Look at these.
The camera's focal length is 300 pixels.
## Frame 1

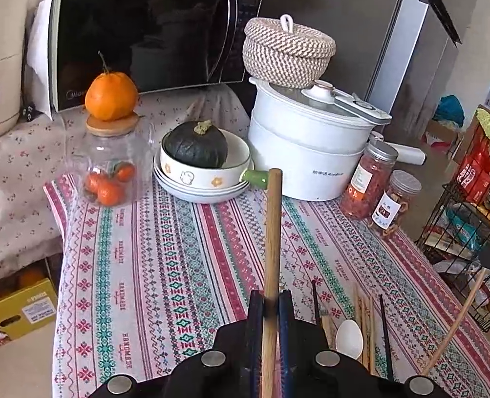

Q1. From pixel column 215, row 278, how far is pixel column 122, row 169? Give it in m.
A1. 0.225

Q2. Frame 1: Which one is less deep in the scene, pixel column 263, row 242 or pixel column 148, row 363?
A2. pixel column 148, row 363

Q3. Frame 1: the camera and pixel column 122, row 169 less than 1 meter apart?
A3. yes

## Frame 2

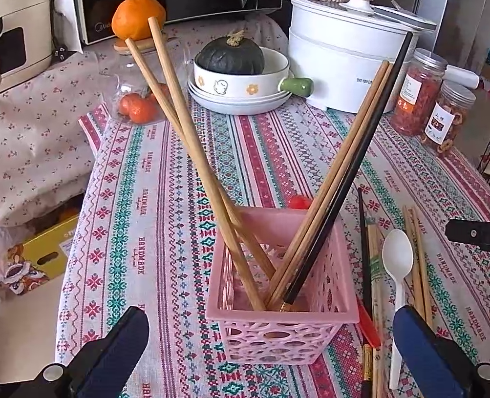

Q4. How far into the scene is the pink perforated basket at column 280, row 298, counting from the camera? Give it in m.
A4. 0.194

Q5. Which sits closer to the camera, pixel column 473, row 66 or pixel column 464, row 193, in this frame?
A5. pixel column 464, row 193

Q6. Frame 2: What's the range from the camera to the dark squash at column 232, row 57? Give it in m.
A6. 0.406

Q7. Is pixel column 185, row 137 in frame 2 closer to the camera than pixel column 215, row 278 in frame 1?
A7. yes

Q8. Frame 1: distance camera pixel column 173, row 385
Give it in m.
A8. 0.065

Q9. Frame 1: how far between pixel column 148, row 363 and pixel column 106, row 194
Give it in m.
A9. 0.267

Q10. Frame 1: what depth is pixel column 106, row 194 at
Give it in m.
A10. 0.433

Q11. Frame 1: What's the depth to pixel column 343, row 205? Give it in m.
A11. 0.551

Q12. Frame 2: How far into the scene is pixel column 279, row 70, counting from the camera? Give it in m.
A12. 0.456

